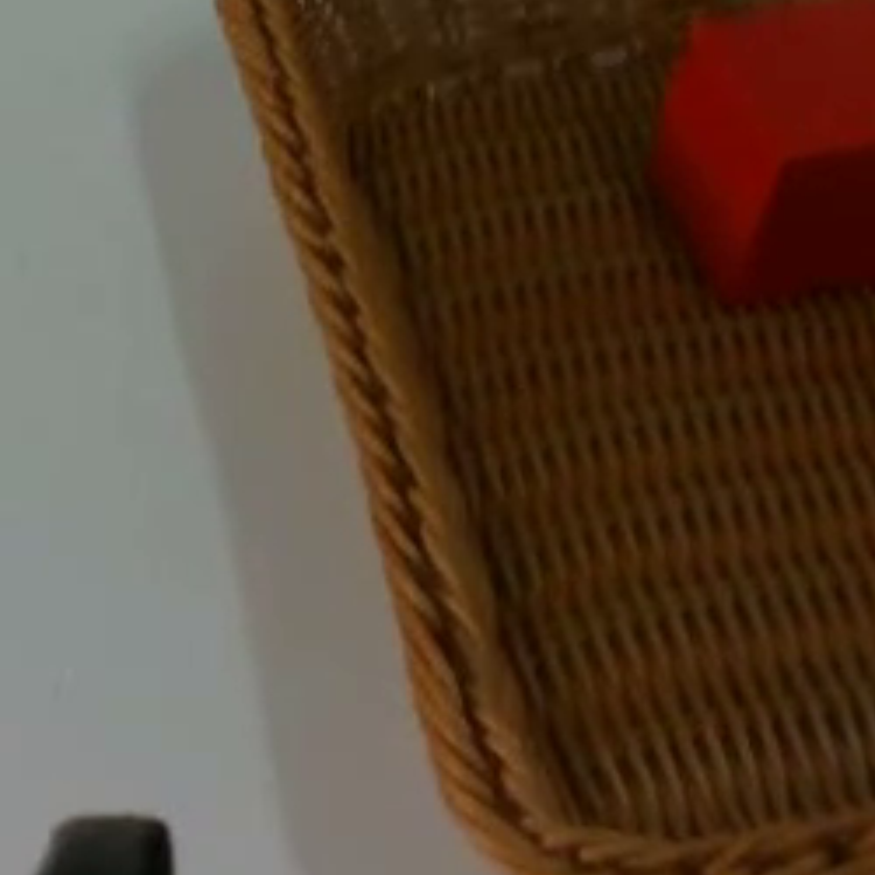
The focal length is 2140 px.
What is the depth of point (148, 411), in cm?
51.5
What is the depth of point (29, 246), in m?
0.56
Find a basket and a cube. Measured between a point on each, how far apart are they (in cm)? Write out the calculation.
Basket: at (323, 299), depth ≈ 44.8 cm
Cube: at (810, 145), depth ≈ 47.0 cm
Gap in the image plane ≈ 11.2 cm
Depth gap = 47.0 - 44.8 = 2.2 cm
Distance = √(gap in the image plane² + depth gap²) = √(11.2² + 2.2²) = 11.4 cm
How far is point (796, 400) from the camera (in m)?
0.49
